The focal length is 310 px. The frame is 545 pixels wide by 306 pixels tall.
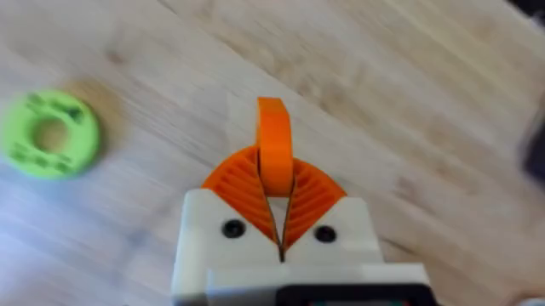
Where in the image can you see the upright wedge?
[276,145]

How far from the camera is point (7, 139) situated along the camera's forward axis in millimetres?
313

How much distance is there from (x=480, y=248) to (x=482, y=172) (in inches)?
4.16

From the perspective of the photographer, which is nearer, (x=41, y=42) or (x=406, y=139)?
(x=41, y=42)

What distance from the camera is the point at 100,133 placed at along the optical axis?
348 mm

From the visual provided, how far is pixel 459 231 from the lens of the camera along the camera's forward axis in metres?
0.421

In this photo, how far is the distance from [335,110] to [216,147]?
0.525 feet

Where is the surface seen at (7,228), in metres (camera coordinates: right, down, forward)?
(-0.281, 0.084, 0.325)

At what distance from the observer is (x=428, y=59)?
1.468 ft

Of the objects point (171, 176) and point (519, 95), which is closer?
point (171, 176)

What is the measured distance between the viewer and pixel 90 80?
35.0cm

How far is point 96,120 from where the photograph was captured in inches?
13.25

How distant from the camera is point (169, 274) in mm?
350

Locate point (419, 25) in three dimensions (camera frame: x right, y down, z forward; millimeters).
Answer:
(208, -178, 451)

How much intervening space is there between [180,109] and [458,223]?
1.291ft

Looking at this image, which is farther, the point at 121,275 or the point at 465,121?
the point at 465,121

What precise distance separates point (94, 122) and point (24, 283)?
182 mm

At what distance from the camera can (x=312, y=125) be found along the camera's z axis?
400 mm
